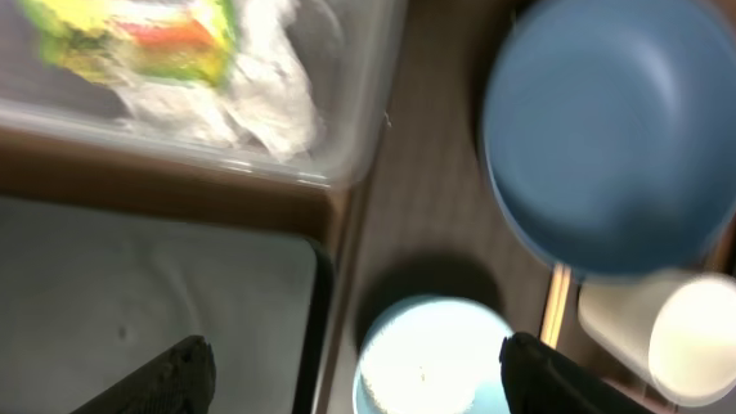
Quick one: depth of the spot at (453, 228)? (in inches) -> 12.5in.
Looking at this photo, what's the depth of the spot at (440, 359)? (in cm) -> 32.4cm.
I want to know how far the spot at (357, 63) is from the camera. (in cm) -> 28.9cm.
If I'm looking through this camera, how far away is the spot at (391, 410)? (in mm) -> 317mm.
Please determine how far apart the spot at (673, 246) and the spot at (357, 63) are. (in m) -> 0.259m.
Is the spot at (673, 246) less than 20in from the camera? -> Yes.
